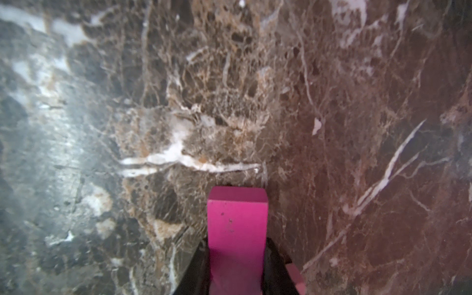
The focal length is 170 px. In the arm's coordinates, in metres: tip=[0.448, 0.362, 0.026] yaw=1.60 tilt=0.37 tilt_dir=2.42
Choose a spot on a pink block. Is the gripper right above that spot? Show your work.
Pink block: at (238, 206)
Spot straight below the gripper: (235, 246)
Offset right in the image: about -0.001 m
Offset up in the image: about 0.029 m
Image right, in the arm's axes = (cos(yaw), sin(yaw)) = (cos(1.60), sin(1.60)) = (-0.029, 1.000)
Image up, in the arm's axes = (-sin(yaw), cos(yaw)) = (-1.000, -0.029)
Move = offset right * image right + offset up * image up = -0.001 * (-0.029, 1.000) + 0.029 * (-1.000, -0.029) = (-0.029, -0.002) m
New position = tip + move = (0.448, 0.362) + (-0.029, -0.002) = (0.419, 0.360) m
Distance to move = sqrt((-0.029)^2 + (-0.002)^2) = 0.029 m
Lined up (within 0.02 m)? 0.029 >= 0.02, so no
